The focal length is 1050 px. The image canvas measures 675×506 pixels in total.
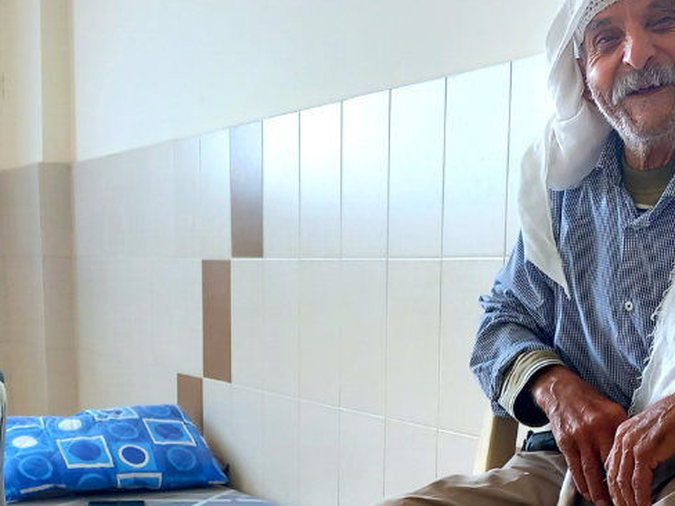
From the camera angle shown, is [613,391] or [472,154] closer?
[613,391]

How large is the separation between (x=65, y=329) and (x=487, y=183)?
267 centimetres

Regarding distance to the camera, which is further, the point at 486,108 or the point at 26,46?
the point at 26,46

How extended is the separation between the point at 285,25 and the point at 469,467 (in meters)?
1.39

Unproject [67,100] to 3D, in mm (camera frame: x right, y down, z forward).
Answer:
(-1130, -636, 4446)

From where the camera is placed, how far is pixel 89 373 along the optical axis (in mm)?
4329

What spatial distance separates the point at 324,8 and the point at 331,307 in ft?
2.61

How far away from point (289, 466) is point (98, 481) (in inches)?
23.3

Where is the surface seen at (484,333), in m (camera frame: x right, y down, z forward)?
(0.22, 0.12, 1.58)

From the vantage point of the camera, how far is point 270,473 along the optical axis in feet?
10.1

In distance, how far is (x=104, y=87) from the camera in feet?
13.5

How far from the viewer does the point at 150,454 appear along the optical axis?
3198mm

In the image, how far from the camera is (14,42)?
468 cm

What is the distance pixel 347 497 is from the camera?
107 inches

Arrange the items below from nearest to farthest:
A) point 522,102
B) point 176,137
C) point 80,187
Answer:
point 522,102 → point 176,137 → point 80,187

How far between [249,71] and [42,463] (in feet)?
4.35

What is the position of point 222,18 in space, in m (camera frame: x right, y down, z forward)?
(-0.36, -0.73, 3.31)

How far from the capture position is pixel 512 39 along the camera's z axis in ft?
7.25

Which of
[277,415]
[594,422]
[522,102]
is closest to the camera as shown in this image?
[594,422]

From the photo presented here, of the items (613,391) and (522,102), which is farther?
(522,102)

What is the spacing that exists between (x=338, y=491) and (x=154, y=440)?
0.76 metres

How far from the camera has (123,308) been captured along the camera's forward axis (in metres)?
3.99

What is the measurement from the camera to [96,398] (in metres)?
4.26
